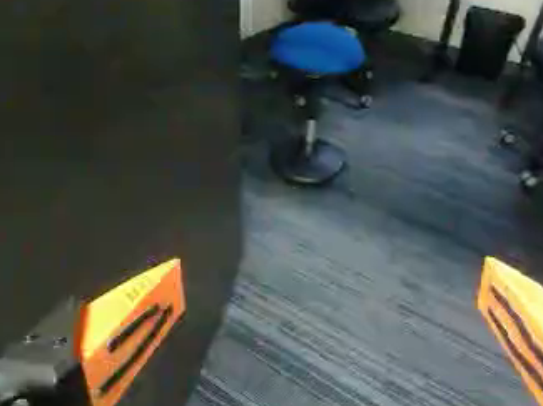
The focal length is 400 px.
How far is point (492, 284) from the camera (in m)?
0.173
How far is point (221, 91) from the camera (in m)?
0.808
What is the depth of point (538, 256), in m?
1.447
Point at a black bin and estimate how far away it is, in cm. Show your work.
Position in the image: (492, 29)
Opposite edges: (482, 76), (497, 11)
Size in pixels = √((497 − 482)² + (76 − 11)²) = 67 px
True size ≈ 42.3 cm
Depth = focal length × true size / size in pixels = 400 × 42.3 / 67 = 252.5 cm
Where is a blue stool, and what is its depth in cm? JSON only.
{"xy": [309, 52], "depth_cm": 132.4}
